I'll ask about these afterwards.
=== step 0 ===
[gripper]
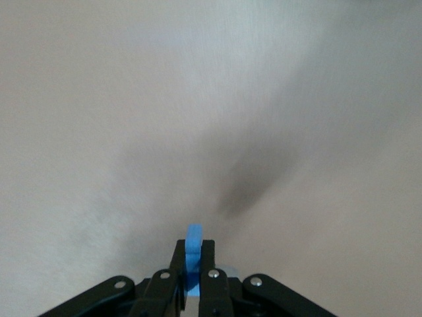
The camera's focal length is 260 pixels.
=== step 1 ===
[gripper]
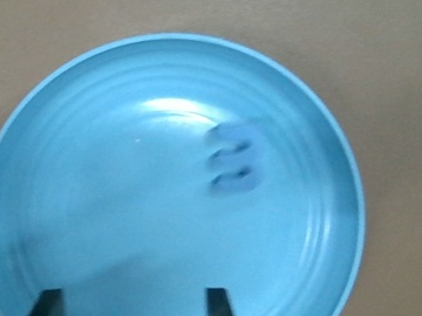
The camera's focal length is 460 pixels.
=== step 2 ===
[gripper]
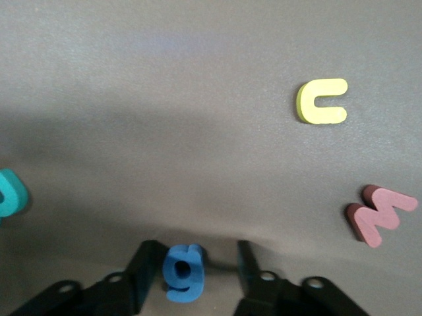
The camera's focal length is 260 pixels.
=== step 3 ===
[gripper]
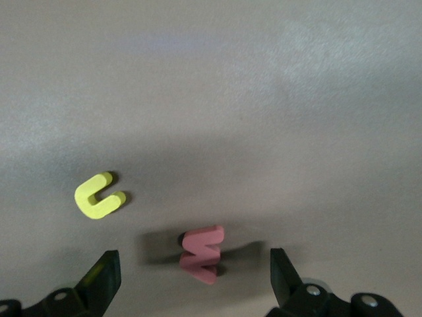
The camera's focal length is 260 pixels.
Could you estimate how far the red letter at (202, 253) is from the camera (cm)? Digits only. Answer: 15.4
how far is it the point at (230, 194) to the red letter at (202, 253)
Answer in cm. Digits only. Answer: 3.9
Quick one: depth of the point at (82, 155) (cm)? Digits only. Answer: 15.3
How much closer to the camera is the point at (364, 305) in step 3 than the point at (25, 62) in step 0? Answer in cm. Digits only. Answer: 9.3
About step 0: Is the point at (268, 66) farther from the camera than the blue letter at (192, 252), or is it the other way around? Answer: point at (268, 66)
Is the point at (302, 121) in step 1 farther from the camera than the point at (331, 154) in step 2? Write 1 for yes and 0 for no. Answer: 1
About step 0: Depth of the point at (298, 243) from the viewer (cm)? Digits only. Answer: 20.6
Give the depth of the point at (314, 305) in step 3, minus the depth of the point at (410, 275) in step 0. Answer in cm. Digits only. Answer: -11.3
